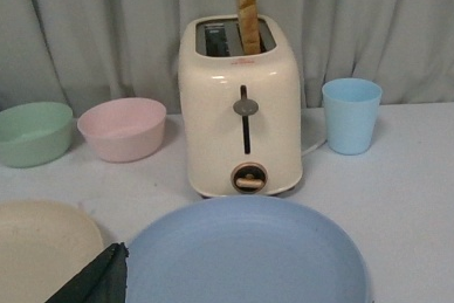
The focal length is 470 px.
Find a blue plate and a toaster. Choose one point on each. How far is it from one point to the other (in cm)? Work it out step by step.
Blue plate: pixel (248, 287), depth ≈ 42.1 cm
Toaster: pixel (240, 100), depth ≈ 45.2 cm
Gap in the image plane ≈ 17.2 cm
Depth gap = 45.2 - 42.1 = 3.1 cm
Distance = √(gap in the image plane² + depth gap²) = √(17.2² + 3.1²) = 17.5 cm
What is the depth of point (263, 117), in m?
0.472
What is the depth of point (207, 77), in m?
0.455
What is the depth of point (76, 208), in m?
0.488
